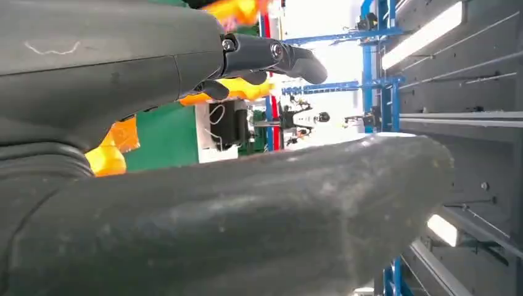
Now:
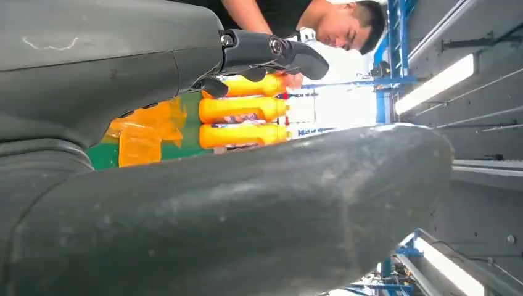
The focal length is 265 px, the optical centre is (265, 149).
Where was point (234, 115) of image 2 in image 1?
hidden
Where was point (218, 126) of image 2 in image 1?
hidden
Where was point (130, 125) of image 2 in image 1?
hidden
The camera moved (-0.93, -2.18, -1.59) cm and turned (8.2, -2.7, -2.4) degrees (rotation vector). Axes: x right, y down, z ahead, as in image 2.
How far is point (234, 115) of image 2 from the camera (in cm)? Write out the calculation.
Same point in image 1: hidden, so can't triangulate
Depth: about 74.8 cm
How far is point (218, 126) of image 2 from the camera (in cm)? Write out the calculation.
Same point in image 1: hidden, so can't triangulate
Depth: about 79.7 cm
